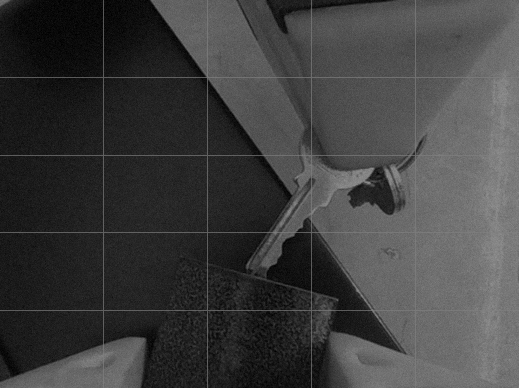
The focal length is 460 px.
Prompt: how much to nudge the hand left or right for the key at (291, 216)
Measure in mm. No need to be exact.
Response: right by 12

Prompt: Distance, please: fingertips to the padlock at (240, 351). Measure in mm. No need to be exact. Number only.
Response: 12

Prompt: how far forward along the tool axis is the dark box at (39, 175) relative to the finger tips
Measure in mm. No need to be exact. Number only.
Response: 27

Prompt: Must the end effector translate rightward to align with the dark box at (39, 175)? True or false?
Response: False.

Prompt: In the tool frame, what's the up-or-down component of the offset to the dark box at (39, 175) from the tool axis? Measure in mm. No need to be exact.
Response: up by 29

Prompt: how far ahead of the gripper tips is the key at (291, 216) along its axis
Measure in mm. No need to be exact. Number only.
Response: 15

